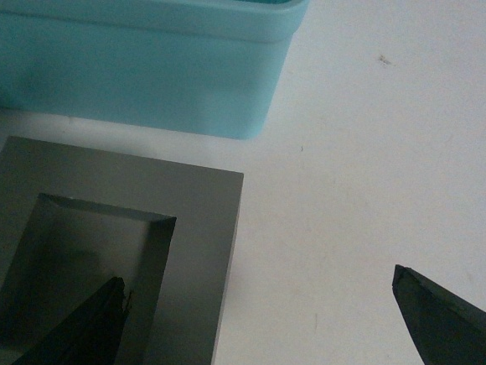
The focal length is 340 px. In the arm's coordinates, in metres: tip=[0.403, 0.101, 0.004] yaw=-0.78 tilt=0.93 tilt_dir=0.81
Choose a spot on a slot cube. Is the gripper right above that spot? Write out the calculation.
Slot cube: at (193, 217)
Where the gripper would land: (235, 313)
Offset right in the image ≈ -0.017 m
Offset up in the image ≈ 0.023 m
Image right, in the arm's axes = (cos(yaw), sin(yaw)) = (cos(-0.78), sin(-0.78)) = (0.711, -0.703)
Image up, in the arm's axes = (-sin(yaw), cos(yaw)) = (0.703, 0.711)
Move = offset right * image right + offset up * image up = -0.017 * (0.711, -0.703) + 0.023 * (0.703, 0.711) = (0.004, 0.028) m
New position = tip + move = (0.403, 0.101) + (0.004, 0.028) = (0.407, 0.129) m
Distance to move = sqrt(0.004^2 + 0.028^2) = 0.028 m
Lined up (within 0.02 m)? 0.028 >= 0.02, so no
